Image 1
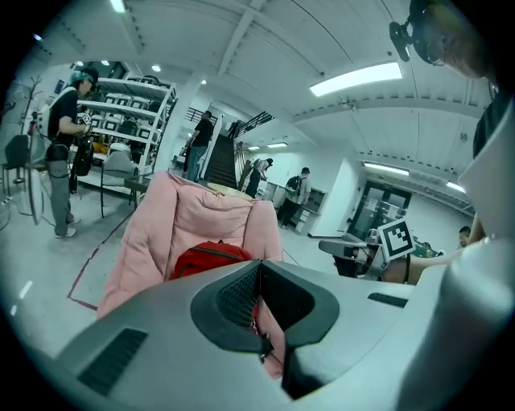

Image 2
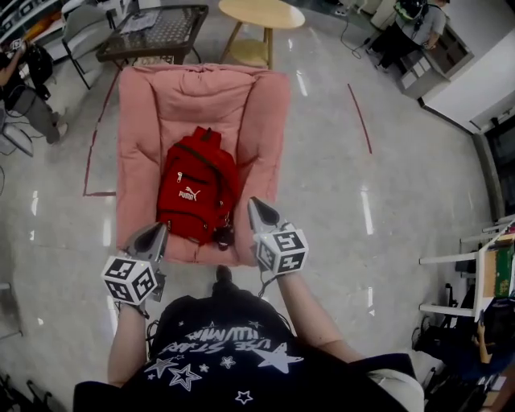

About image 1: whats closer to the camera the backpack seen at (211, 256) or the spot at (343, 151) Looking at the backpack seen at (211, 256) and the spot at (343, 151), the camera sits closer to the backpack seen at (211, 256).
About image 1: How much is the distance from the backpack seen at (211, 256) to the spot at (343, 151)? From the backpack seen at (211, 256) to the spot at (343, 151) it is 430 cm.
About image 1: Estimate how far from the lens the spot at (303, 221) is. Looking through the camera, the spot at (303, 221) is about 353 cm away.
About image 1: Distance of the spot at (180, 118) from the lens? The distance between the lens and the spot at (180, 118) is 198 cm.
